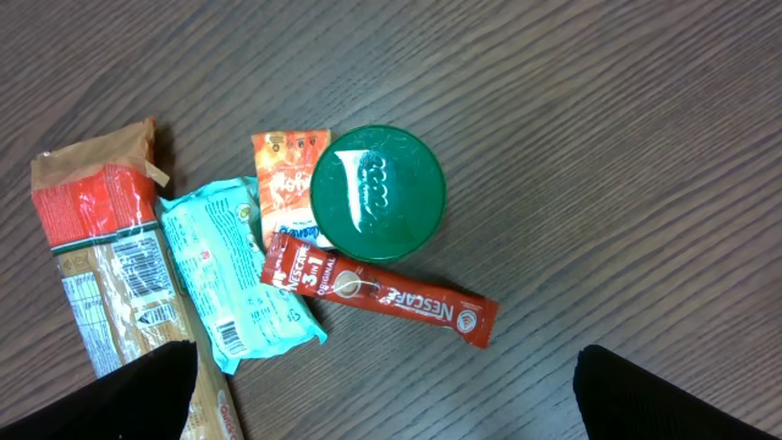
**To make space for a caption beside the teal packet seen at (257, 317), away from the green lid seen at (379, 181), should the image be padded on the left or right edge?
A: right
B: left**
B

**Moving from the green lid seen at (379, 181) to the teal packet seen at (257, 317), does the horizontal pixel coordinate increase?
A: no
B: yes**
A

